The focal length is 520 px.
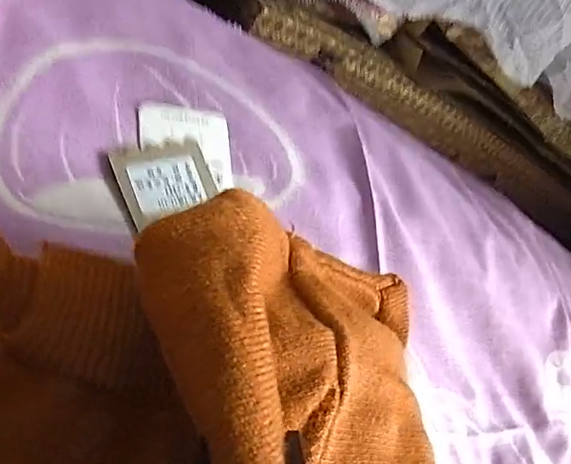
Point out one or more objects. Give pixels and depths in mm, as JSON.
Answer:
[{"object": "small orange knit sweater", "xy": [49, 443], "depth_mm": 121}]

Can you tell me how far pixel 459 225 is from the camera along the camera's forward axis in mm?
367

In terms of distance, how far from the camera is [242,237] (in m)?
0.123

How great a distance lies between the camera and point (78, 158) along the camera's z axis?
21.9cm

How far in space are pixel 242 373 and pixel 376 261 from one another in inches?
8.25

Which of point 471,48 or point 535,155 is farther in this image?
point 535,155

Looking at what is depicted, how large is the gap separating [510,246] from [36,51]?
0.364m

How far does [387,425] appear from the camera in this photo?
155 millimetres

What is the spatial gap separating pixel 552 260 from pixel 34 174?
449mm

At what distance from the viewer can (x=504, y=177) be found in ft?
2.227

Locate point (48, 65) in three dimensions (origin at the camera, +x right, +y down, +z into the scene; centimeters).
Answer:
(-11.3, -8.6, 23.2)

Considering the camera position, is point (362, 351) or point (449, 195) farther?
point (449, 195)

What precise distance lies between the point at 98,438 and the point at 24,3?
23.5 cm

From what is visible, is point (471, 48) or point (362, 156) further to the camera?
point (471, 48)

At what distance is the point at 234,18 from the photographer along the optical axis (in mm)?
452

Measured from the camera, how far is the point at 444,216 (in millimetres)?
359

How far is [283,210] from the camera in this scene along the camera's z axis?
272 millimetres

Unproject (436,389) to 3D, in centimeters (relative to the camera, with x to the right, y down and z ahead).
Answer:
(8.7, 8.7, 28.0)
